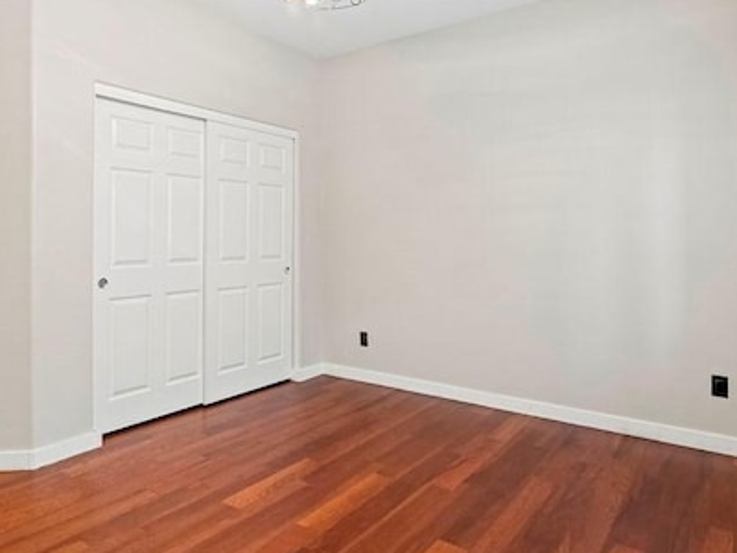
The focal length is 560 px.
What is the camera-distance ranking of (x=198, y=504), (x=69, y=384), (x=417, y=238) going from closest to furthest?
1. (x=198, y=504)
2. (x=69, y=384)
3. (x=417, y=238)

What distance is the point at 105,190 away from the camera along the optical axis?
10.5ft

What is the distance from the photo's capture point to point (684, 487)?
9.83ft

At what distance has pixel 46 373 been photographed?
291 cm

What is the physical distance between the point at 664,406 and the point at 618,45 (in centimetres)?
219

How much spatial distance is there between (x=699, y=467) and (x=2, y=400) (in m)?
3.67

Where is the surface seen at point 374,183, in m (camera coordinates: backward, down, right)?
(-4.60, -0.77, 0.04)

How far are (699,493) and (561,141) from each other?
6.92ft

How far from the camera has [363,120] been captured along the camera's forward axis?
15.2 feet

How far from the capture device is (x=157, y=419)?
359 cm

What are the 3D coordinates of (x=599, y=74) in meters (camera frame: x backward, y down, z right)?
(-3.63, -1.28, 1.44)

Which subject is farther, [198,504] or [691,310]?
[691,310]

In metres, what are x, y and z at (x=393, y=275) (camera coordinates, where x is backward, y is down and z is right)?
(-4.56, -0.02, 0.18)

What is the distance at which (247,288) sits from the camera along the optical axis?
4265 millimetres

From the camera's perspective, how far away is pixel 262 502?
259 centimetres

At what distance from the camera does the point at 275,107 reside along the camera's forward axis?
14.3 feet

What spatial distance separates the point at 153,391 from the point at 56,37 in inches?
86.8

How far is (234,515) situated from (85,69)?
2.50 metres

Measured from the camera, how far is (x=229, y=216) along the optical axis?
4.07 metres

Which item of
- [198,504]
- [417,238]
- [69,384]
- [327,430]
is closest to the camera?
[198,504]

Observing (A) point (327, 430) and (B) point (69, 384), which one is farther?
(A) point (327, 430)

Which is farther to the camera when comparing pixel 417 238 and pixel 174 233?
pixel 417 238

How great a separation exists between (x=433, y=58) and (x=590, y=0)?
3.62 ft
